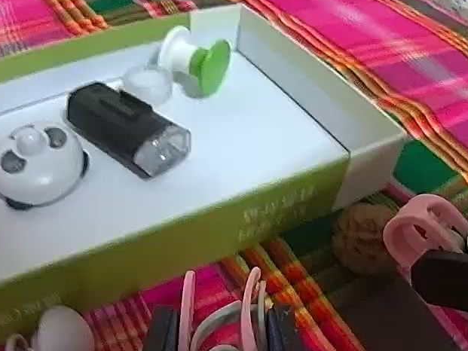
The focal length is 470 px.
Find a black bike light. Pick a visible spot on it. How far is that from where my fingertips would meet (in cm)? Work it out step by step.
Where the fingertips would meet: at (220, 321), depth ≈ 13.1 cm
Black bike light: at (123, 125), depth ≈ 21.0 cm
Ahead = object depth - fingertip depth = 21.0 - 13.1 = 7.9 cm
Right of the fingertips ≈ -4.5 cm
Down from the fingertips ≈ -7.0 cm
Straight-line distance = √(ahead² + right² + down²) = √(7.9² + (-4.5)² + (-7.0)²) = 11.5 cm
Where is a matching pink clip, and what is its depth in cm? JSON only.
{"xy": [429, 223], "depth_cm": 13.5}
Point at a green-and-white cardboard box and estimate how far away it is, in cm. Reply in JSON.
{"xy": [286, 145], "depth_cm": 23.7}
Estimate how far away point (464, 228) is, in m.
0.138
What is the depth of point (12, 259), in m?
0.179
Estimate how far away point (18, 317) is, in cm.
14.5
